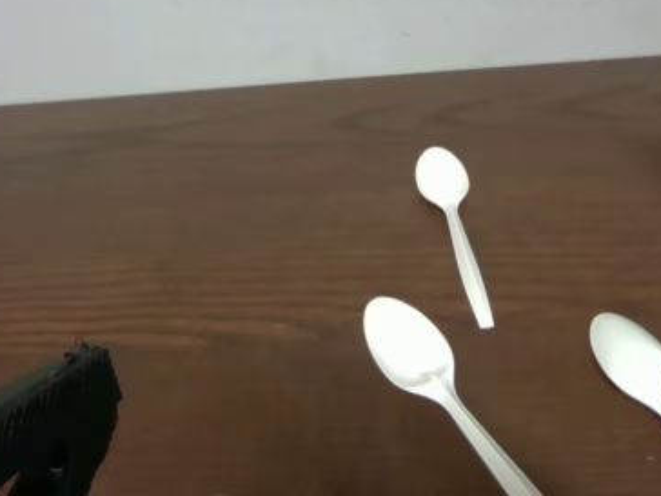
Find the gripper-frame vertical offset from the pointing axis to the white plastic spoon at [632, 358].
Down: 13.7 cm.
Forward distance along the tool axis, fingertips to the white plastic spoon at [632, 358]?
14.7 cm.
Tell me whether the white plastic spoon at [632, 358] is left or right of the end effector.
Right.
